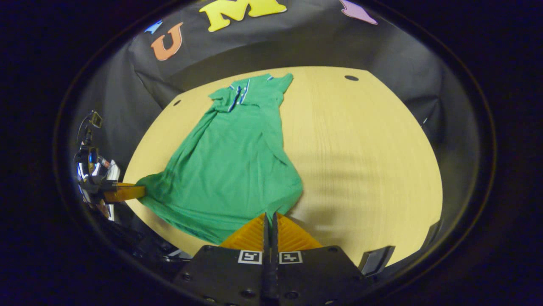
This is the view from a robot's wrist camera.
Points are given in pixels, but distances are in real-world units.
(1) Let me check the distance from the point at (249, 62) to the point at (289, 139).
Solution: Roughly 0.506m.
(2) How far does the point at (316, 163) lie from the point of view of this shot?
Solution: Roughly 0.219m.
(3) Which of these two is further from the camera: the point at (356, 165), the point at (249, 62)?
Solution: The point at (249, 62).
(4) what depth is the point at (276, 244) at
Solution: Roughly 0.082m.
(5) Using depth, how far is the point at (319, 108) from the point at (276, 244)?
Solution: Roughly 0.313m.
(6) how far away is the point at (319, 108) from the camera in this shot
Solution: Roughly 0.292m.
